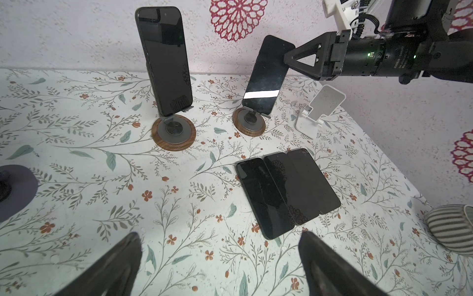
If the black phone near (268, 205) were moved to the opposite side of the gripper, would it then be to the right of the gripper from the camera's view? no
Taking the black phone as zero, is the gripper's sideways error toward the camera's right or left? left
